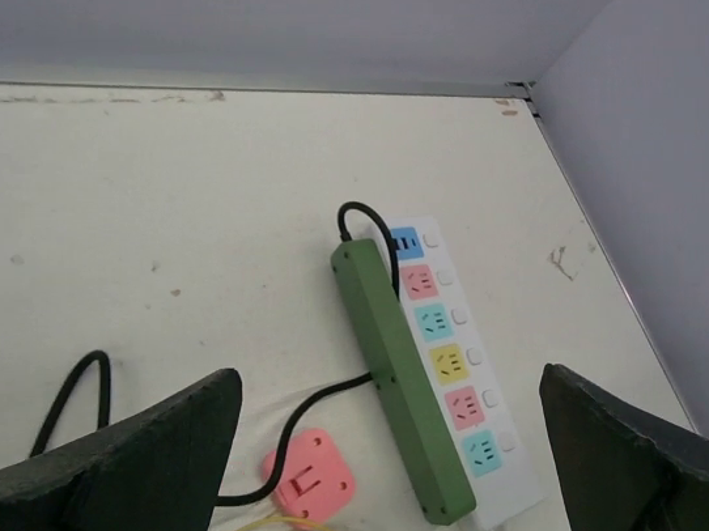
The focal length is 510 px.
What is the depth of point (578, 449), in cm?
11.5
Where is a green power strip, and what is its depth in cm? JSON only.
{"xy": [383, 338], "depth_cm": 42.2}
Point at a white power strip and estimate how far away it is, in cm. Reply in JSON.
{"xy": [454, 357], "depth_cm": 47.7}
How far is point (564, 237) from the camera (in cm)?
67.2
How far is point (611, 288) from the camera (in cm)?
67.7
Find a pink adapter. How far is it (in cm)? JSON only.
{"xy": [317, 485], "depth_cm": 38.6}
